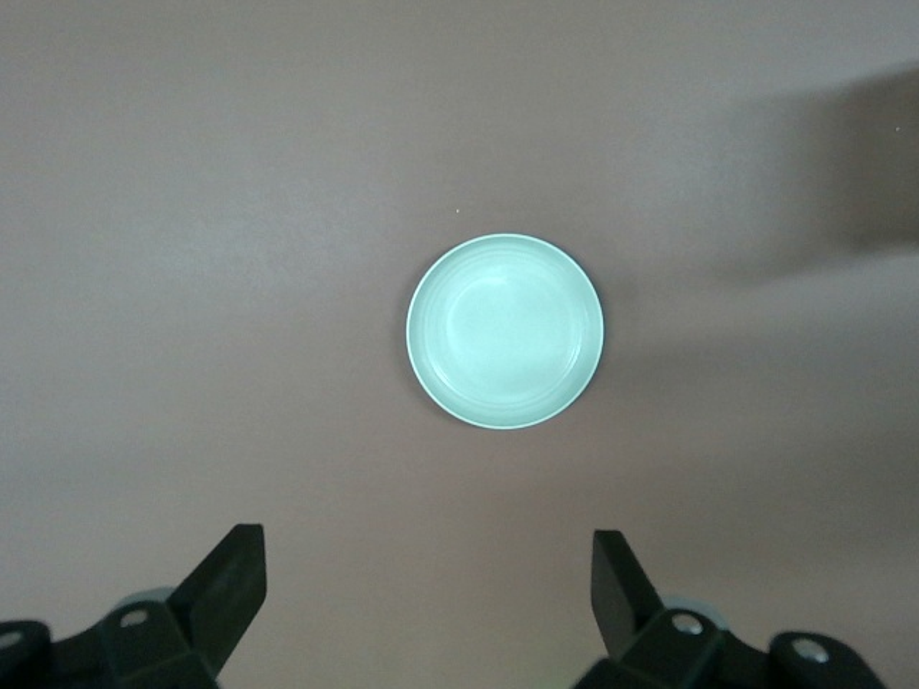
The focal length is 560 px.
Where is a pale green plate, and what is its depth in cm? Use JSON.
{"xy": [506, 316], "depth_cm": 53.5}
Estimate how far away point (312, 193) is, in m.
0.52
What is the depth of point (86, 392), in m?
0.56
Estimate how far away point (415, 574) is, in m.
0.58
